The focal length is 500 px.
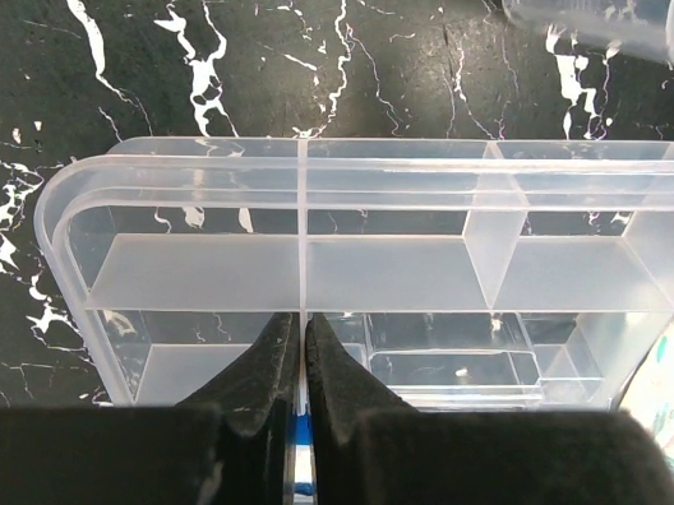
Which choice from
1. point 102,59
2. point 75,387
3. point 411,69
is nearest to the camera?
point 102,59

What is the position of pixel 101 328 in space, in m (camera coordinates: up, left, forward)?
(-0.022, 0.068, 0.140)

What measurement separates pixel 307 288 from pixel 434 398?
103 mm

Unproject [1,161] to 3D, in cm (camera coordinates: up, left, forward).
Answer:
(4.5, 16.6, 23.6)

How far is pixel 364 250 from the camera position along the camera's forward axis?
0.485 feet

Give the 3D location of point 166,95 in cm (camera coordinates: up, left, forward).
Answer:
(7.7, 8.3, 23.8)

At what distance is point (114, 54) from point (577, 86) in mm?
244

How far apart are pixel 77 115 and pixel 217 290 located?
0.157 meters

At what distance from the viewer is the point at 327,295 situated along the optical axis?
5.34 inches

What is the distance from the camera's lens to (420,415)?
0.112 ft

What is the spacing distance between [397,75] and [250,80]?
7.5cm

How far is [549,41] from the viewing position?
0.877 feet

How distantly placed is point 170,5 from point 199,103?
46 mm

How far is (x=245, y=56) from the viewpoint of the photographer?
238 mm

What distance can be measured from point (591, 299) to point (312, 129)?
167 mm

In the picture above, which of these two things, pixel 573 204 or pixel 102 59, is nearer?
pixel 573 204

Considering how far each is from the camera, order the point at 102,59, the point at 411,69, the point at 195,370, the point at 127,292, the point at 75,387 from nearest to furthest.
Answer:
the point at 127,292
the point at 195,370
the point at 102,59
the point at 411,69
the point at 75,387

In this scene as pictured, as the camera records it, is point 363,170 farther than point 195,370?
No

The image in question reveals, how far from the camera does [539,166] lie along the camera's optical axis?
0.110 m

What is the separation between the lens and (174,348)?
18.3 centimetres

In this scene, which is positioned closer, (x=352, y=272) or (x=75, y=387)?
(x=352, y=272)

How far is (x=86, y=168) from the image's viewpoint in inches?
4.18

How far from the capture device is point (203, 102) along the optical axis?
0.801 ft
